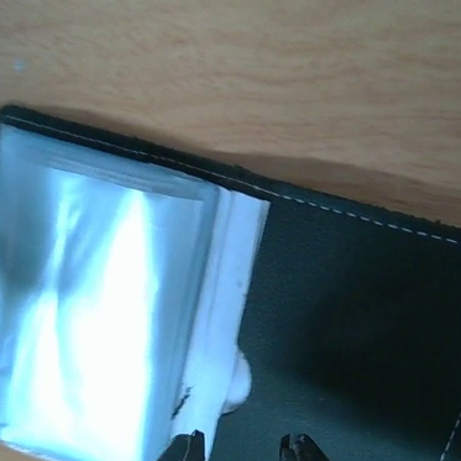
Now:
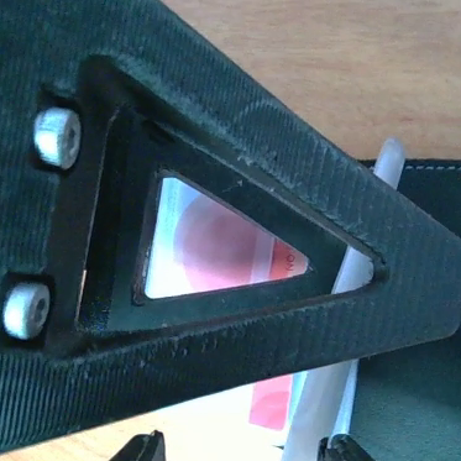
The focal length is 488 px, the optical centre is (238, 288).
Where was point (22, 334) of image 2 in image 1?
out of view
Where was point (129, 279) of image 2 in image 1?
moved
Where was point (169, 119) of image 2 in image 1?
moved
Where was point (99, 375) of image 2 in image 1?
moved
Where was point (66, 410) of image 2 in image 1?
moved
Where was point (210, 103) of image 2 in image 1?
moved
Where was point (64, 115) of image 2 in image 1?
out of view
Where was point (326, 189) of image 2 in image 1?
moved
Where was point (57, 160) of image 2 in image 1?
out of view
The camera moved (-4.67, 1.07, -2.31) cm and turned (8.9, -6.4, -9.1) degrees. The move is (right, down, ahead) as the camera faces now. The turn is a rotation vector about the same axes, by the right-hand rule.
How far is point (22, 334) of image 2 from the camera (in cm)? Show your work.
Same point in image 1: out of view, so can't triangulate
Depth ≈ 5.7 cm
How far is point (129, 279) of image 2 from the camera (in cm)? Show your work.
Same point in image 1: it moved, so can't triangulate
Depth ≈ 11.5 cm
